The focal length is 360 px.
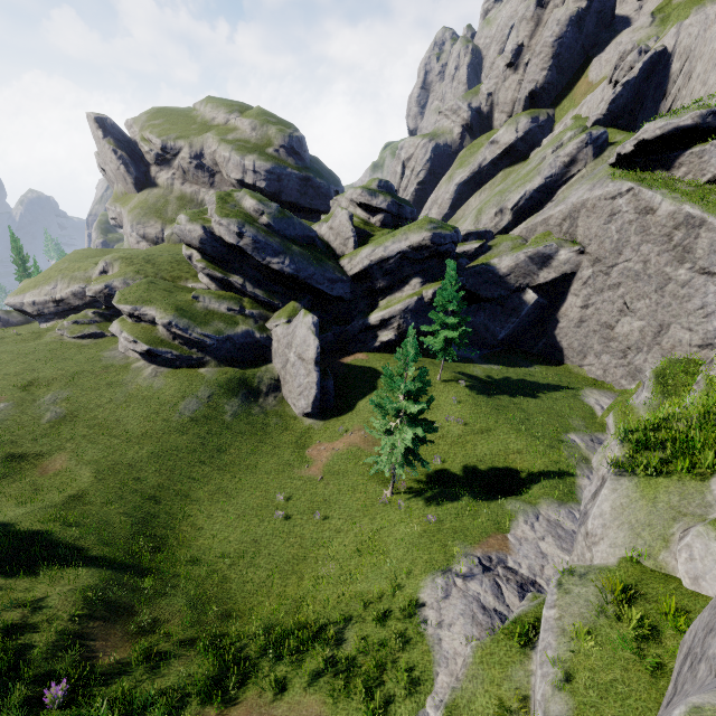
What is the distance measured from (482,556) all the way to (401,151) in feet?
238

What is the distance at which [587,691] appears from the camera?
8188 millimetres

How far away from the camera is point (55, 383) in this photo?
97.2 ft

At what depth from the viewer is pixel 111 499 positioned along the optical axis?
71.2 feet

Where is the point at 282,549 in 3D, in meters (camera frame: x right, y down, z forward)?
(-4.27, 10.84, 20.23)

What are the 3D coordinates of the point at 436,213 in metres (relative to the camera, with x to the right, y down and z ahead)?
(14.35, -26.36, 65.12)

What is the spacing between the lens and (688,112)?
3008 centimetres

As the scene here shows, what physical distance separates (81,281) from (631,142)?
59773 mm

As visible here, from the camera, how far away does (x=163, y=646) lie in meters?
14.5

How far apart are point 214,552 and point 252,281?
84.3 feet

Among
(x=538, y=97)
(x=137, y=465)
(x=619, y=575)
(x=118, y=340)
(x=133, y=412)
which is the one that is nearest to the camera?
(x=619, y=575)

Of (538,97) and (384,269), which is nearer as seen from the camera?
(384,269)

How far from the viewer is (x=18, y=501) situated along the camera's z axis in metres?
20.3

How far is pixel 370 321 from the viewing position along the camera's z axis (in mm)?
37031

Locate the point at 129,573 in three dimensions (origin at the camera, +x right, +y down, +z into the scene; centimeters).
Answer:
(-1109, 1044, 1736)

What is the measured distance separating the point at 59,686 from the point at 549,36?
89739mm

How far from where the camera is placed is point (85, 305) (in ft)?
142

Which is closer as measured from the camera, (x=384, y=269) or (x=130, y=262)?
(x=384, y=269)

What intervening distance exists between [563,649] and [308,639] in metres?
9.36

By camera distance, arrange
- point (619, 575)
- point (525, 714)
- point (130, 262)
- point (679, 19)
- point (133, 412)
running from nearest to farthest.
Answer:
point (525, 714) < point (619, 575) < point (133, 412) < point (130, 262) < point (679, 19)

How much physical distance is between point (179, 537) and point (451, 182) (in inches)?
2563

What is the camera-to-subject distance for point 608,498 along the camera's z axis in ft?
40.7

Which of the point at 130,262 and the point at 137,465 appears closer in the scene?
the point at 137,465
